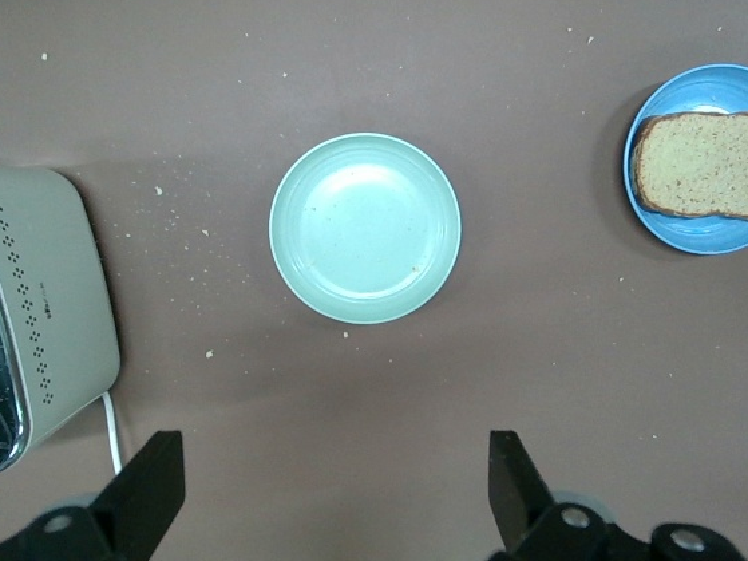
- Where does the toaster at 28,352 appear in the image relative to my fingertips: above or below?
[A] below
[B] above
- B
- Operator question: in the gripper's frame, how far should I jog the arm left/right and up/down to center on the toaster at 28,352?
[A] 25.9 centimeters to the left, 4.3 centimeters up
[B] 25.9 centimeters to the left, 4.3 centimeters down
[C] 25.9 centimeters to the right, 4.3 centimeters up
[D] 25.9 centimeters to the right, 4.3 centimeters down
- B
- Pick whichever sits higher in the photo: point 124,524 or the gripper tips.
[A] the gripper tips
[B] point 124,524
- A
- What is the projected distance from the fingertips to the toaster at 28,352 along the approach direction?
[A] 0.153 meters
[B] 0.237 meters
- B
